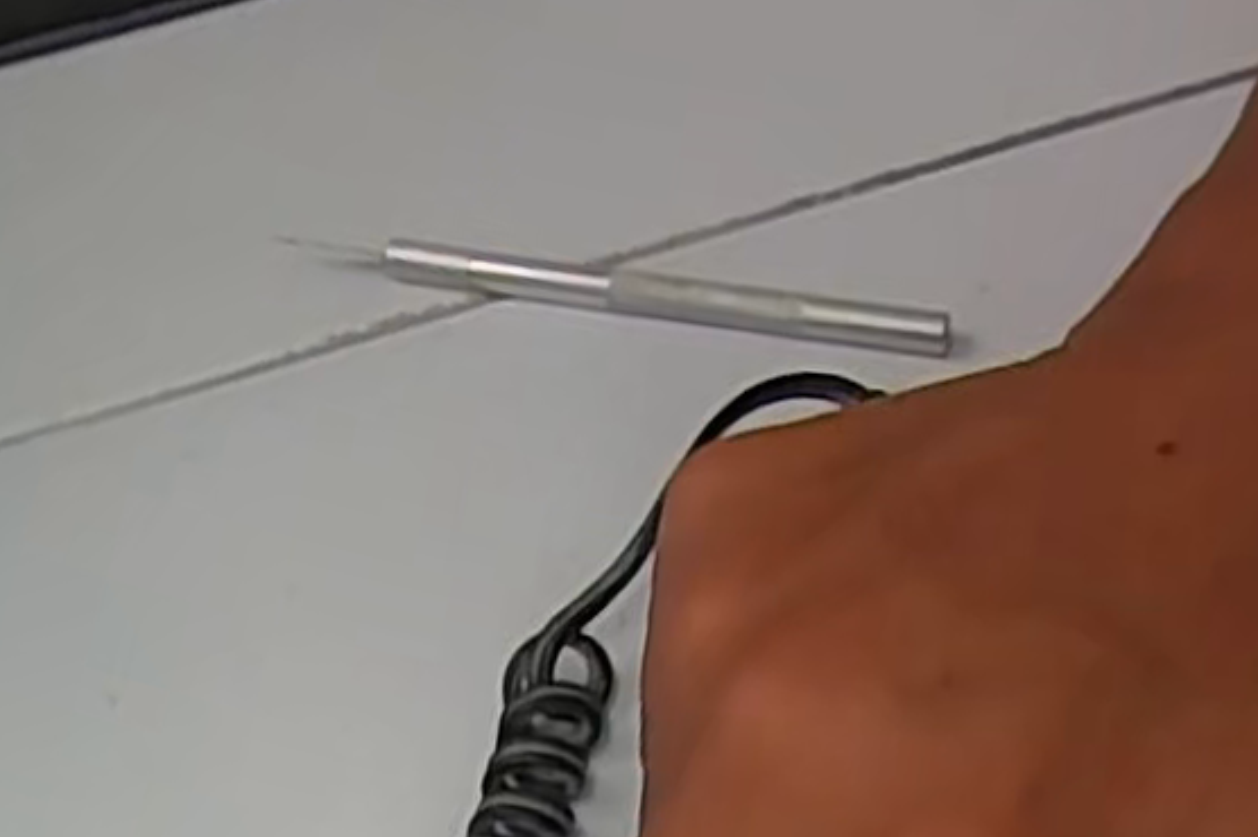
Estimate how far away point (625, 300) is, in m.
0.331
